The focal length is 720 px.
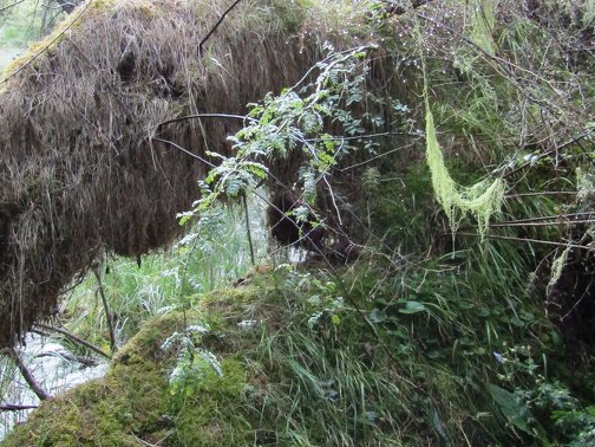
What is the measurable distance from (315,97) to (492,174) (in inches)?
47.7

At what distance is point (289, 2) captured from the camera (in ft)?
12.2

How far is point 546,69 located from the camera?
3.80 m

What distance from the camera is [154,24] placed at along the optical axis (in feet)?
10.9

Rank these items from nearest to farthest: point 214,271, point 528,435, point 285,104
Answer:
point 285,104
point 528,435
point 214,271

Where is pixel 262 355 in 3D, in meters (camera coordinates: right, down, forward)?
(-0.16, 0.59, 3.31)

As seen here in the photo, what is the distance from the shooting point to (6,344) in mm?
3232

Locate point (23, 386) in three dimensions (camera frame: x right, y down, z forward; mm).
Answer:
(-1675, 981, 4408)

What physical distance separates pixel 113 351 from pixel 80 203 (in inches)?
42.4

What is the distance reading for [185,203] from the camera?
351 cm

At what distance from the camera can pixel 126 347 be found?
11.1 feet

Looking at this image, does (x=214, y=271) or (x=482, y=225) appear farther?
(x=214, y=271)

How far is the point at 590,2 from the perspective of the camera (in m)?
4.00

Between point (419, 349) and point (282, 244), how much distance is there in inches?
43.2

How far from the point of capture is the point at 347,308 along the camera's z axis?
3.45m

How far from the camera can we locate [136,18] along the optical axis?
10.8ft

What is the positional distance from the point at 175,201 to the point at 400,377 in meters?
1.34

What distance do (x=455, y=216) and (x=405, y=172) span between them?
1.32ft

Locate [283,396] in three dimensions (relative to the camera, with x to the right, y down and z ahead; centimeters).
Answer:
(-6, 75, 320)

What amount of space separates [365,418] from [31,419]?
1426 mm

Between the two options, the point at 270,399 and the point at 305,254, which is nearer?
the point at 270,399

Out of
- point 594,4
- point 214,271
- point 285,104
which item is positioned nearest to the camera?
point 285,104

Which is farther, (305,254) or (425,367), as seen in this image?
(305,254)
